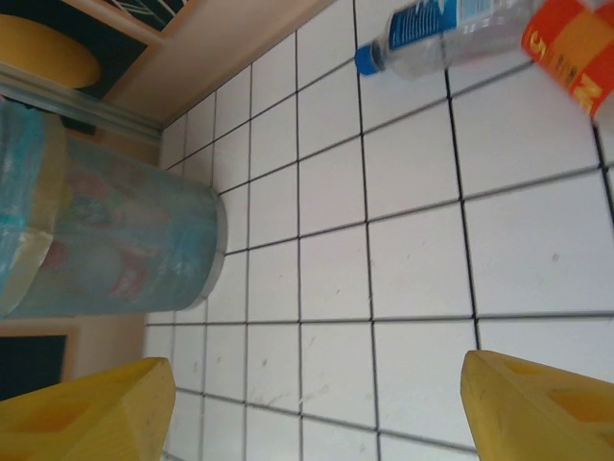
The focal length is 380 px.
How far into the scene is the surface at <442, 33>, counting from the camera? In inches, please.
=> 12.1 in
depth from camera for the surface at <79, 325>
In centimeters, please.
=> 69.9 cm
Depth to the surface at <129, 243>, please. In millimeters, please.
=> 462 mm
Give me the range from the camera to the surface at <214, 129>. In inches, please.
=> 25.5 in
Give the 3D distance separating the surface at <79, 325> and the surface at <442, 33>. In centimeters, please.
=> 74.2 cm
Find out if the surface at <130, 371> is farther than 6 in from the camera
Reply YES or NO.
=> NO
